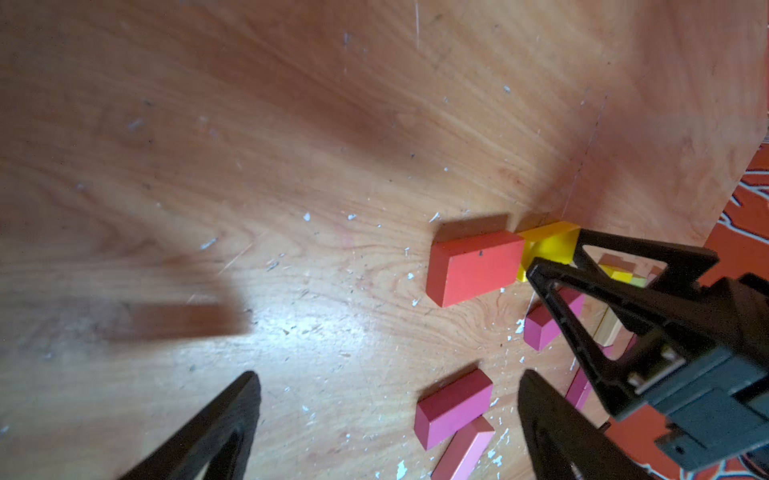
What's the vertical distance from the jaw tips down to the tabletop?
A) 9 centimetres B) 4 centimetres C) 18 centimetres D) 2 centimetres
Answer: B
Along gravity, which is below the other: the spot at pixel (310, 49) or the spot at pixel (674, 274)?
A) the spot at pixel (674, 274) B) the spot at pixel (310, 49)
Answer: B
